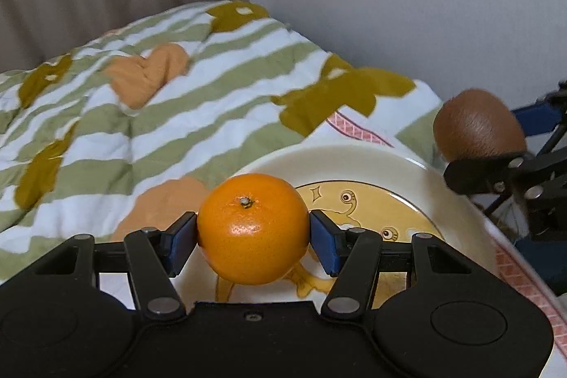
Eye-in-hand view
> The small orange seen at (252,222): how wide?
5.1 cm wide.
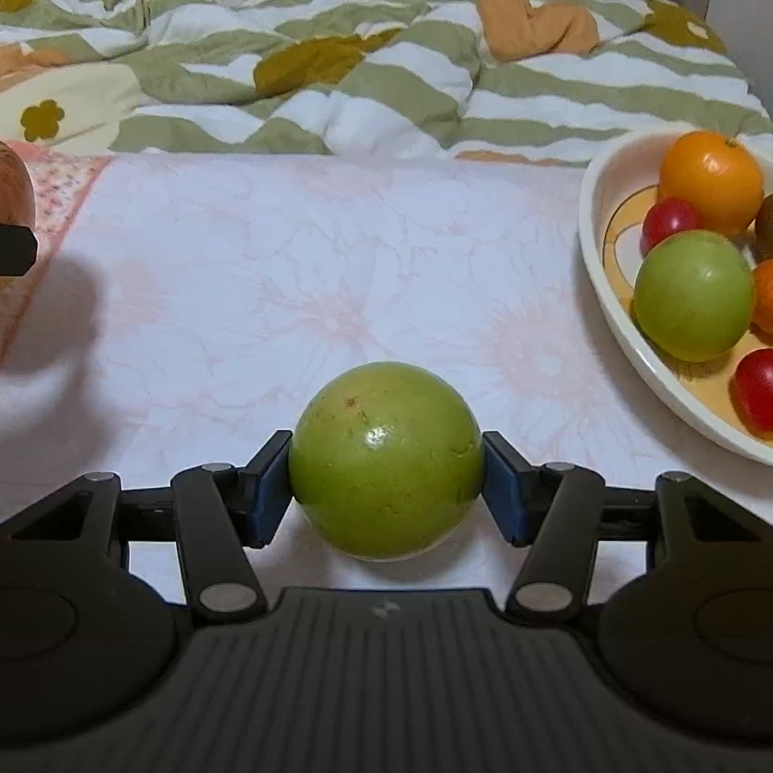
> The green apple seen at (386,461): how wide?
4.5 cm wide.
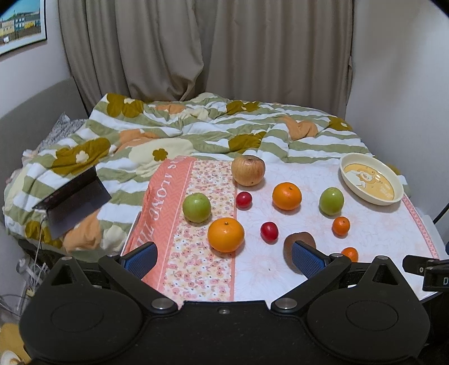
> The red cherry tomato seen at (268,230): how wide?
3.0 cm wide.
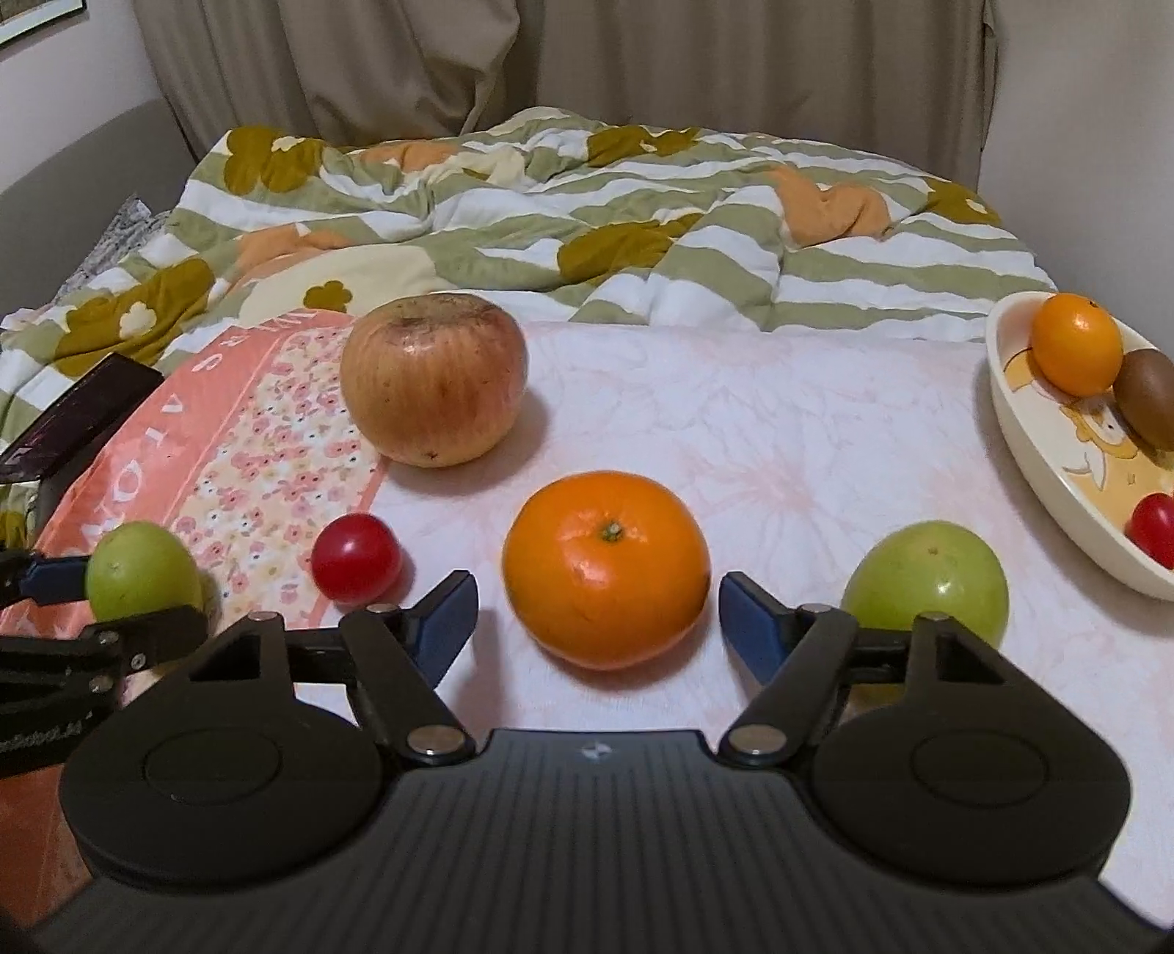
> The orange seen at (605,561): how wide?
5.5 cm wide.
